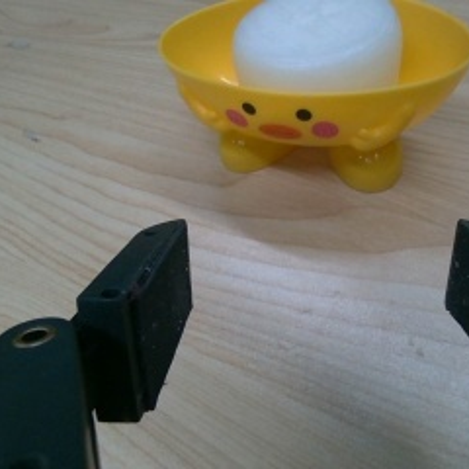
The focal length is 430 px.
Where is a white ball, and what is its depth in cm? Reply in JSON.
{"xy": [315, 45], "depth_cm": 14.7}
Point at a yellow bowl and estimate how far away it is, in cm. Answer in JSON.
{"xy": [268, 122], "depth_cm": 15.6}
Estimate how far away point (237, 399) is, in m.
0.141
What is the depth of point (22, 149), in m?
0.241
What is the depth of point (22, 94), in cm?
27.7
